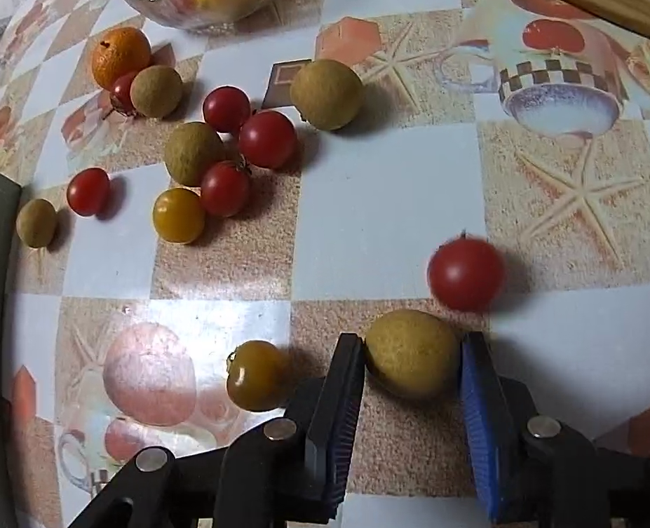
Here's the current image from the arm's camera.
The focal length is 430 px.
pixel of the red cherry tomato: 465,273
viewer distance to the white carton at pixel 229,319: not in frame
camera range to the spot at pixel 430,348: 4.4 inches
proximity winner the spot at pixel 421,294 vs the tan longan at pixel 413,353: the tan longan at pixel 413,353
